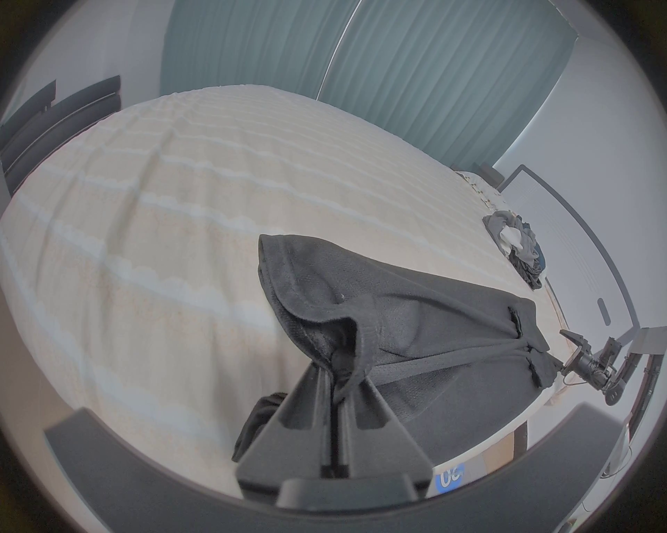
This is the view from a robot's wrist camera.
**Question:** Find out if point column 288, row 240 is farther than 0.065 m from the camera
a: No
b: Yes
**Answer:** b

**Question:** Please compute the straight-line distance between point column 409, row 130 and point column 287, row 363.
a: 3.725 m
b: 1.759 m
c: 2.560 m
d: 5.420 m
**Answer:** b

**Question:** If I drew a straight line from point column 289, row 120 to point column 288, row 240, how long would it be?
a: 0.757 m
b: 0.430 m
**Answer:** b

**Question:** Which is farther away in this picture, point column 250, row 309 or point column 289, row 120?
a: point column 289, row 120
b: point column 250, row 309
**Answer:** a

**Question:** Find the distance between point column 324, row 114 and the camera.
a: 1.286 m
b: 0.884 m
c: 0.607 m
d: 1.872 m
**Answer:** c

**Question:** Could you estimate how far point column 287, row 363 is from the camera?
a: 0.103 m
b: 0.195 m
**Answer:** a

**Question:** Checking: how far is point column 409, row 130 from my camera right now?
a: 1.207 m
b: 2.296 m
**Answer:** a

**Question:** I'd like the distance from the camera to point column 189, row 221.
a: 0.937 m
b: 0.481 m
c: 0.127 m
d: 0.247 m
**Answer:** c

